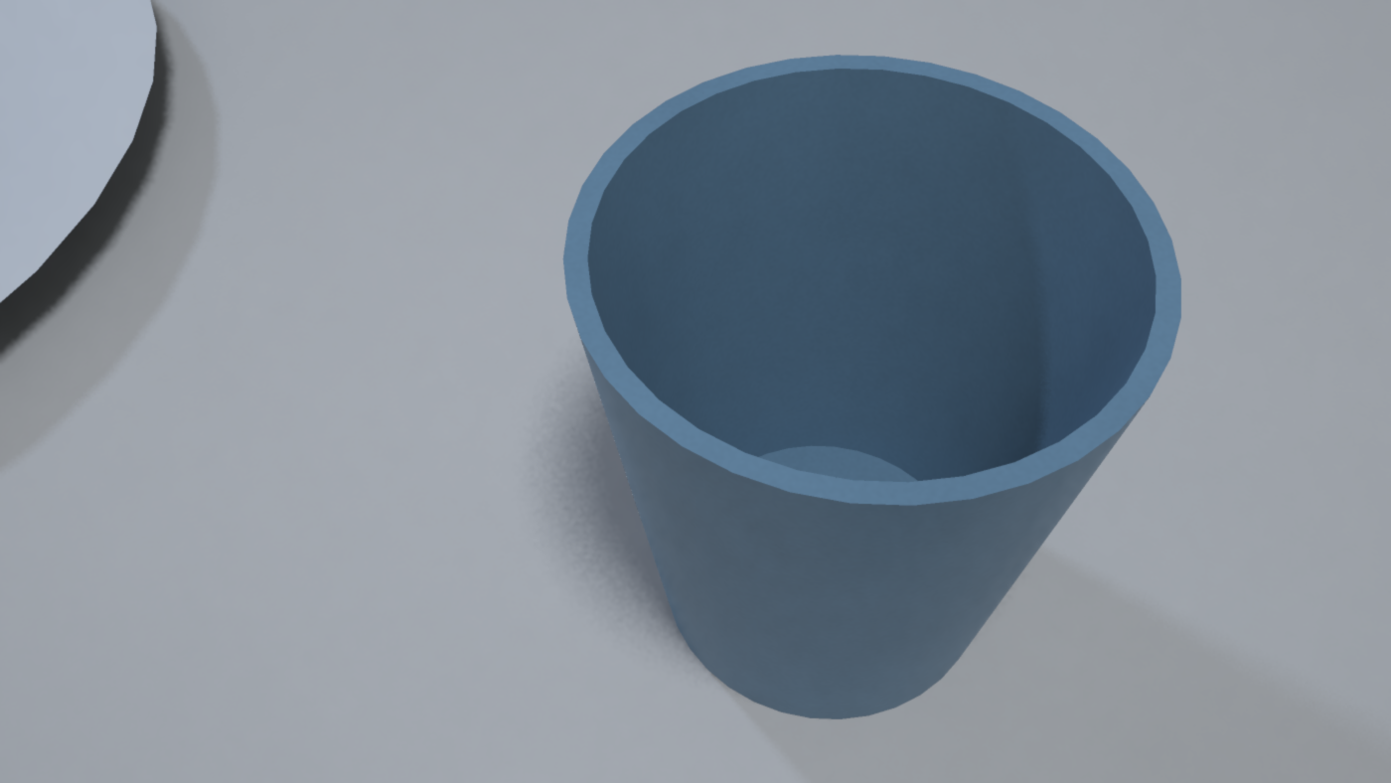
depth to pixel <164, 12>:
325mm
depth reading for the cup located at <860, 353>:
226mm
measured distance the cup located at <860, 353> to pixel <1087, 259>:
50mm
closer to camera (pixel <593, 159> vs pixel <978, 578>):
pixel <978, 578>
